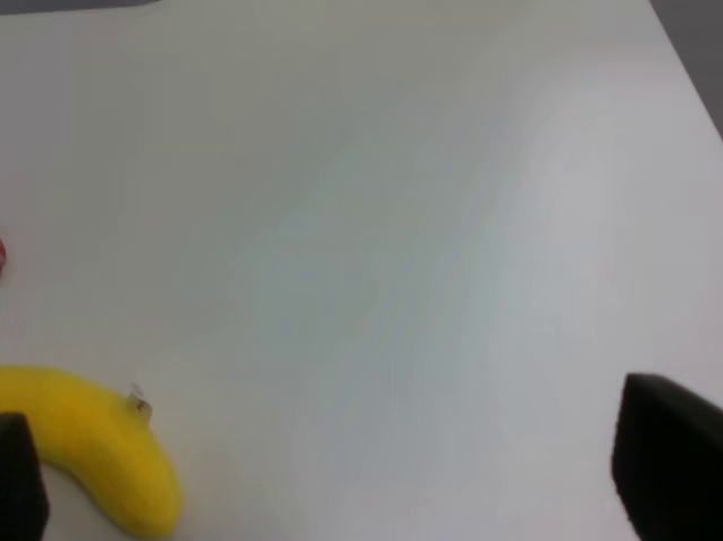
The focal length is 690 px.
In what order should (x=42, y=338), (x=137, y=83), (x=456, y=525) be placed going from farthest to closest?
(x=137, y=83), (x=42, y=338), (x=456, y=525)

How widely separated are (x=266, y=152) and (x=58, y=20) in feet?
0.797

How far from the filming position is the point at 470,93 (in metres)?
0.551

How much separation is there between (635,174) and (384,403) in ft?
0.837

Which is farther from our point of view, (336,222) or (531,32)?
(531,32)

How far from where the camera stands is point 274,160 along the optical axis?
1.670 ft

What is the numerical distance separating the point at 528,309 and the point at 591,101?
0.673 ft

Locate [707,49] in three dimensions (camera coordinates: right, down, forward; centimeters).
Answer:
(29.0, -18.5, 58.9)

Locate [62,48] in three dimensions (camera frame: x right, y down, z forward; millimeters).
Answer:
(-245, -182, 583)

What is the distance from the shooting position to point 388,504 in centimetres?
36.4

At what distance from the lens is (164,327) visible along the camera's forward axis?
42.8 centimetres

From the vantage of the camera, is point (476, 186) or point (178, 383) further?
point (476, 186)

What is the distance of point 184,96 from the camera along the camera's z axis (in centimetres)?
54.9

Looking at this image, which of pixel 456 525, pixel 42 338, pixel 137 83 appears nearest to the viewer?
pixel 456 525

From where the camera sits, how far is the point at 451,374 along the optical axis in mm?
408

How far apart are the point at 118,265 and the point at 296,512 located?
20.1 centimetres

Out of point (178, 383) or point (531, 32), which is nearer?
point (178, 383)

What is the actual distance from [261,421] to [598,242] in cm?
25.0

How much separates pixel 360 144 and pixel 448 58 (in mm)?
122

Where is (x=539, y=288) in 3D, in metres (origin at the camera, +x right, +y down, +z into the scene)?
(0.114, 0.012, 0.443)

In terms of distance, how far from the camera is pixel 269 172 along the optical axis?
502mm

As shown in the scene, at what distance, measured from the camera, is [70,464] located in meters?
0.352

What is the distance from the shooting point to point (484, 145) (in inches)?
20.41
